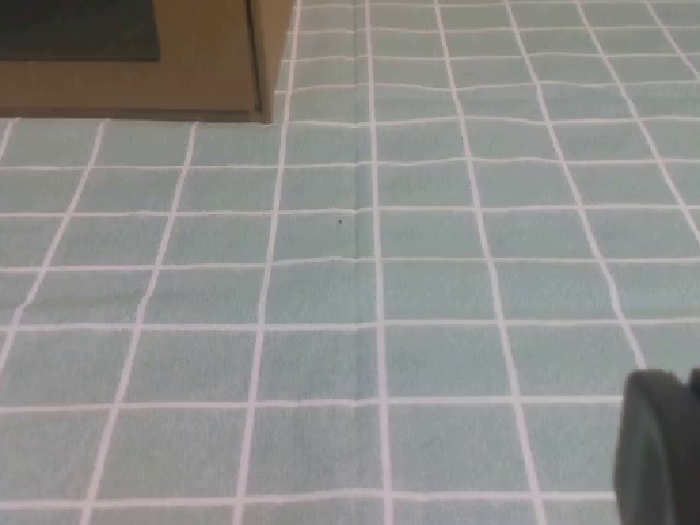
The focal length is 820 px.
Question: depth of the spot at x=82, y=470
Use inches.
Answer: The camera is 10.1 inches from the spot at x=82, y=470.

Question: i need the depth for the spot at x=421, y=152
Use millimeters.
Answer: Close to 390 millimeters.

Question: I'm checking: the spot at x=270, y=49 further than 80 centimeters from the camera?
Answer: no

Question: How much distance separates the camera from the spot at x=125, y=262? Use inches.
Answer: The camera is 13.2 inches from the spot at x=125, y=262.

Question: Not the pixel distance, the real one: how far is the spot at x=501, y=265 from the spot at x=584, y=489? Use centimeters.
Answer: Around 10.5 centimeters, point to point.

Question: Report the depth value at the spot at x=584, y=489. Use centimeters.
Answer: 24.8 centimeters from the camera.

